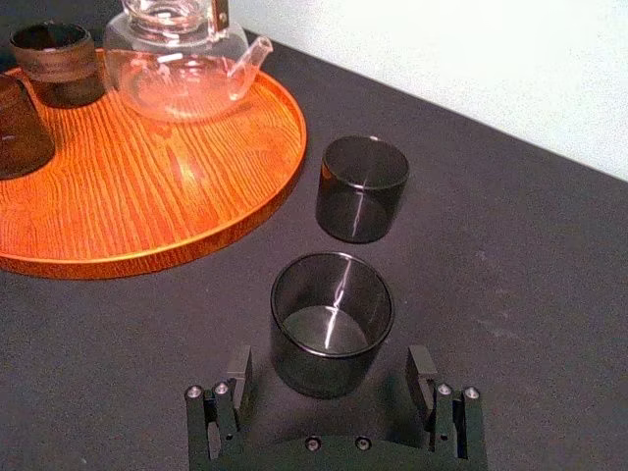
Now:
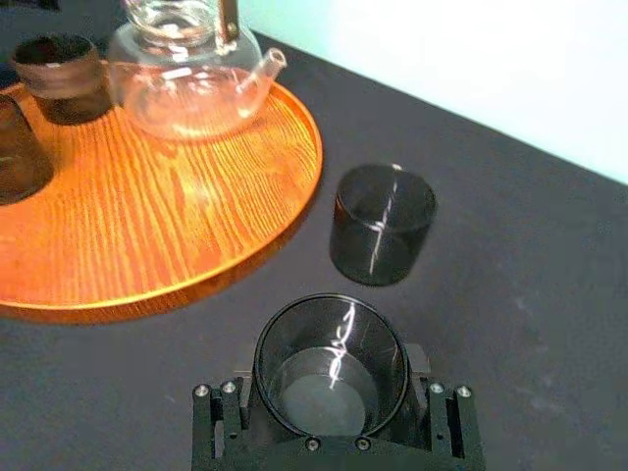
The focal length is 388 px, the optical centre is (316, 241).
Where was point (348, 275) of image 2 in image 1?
[334, 234]
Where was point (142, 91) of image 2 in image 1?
[137, 76]
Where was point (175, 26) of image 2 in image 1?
[168, 14]
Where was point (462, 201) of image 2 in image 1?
[431, 174]
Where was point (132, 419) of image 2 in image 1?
[149, 353]
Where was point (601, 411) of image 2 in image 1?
[548, 336]
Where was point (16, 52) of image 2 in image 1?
[14, 37]
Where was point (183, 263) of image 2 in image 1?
[185, 225]
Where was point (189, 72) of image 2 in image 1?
[182, 57]
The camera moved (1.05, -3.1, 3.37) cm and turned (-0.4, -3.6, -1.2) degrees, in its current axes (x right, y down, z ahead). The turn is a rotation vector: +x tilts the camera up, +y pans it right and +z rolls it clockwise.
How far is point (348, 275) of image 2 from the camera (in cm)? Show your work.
In image 1: (334, 234)
Lens distortion: small
Corrected for the turn = (334, 234) rotated by (0.4, 3.6, 1.2) degrees = (359, 232)
Disparity in y = 232 − 275 = -43 px
Pixels from centre = 232 − 241 = -9 px
Depth = (focal length × move down − pixels from centre × move ahead) / disparity = (388 × (-3.1) − (-9) × 3.37) / (-43) = (-1202.8 − (-30.33)) / (-43) = -1172.47 / (-43) = 27.3 cm
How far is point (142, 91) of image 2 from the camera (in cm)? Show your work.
In image 1: (137, 76)
Lens distortion: small
Corrected for the turn = (137, 76) rotated by (0.4, 3.6, 1.2) degrees = (169, 74)
Disparity in x = 169 − 142 = 27 px
Pixels from centre = 169 − 316 = -147 px
Depth = (focal length × move right − pixels from centre × move ahead) / disparity = (388 × 1.05 − (-147) × 3.37) / 27 = (407.4 − (-495.39)) / 27 = 902.79 / 27 = 33.4 cm
